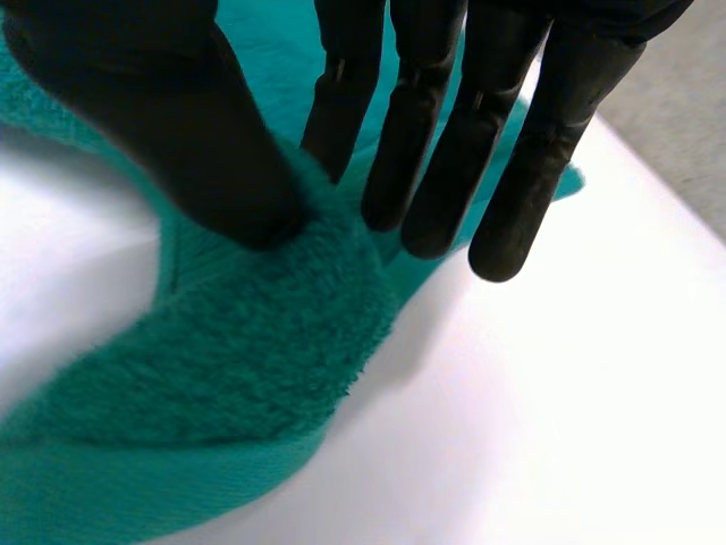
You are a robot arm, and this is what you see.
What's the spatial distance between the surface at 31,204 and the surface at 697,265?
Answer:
approx 494 mm
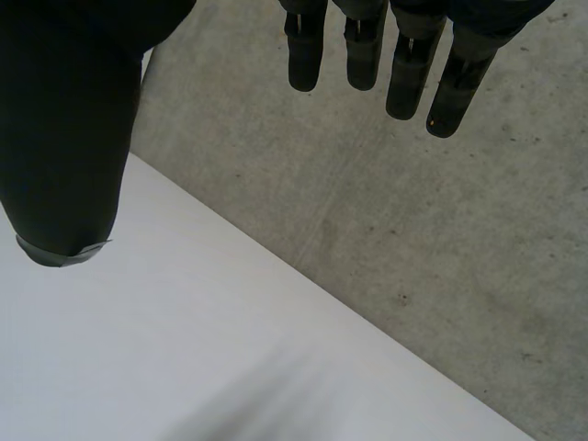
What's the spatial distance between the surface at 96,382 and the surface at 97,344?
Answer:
approx 43 mm
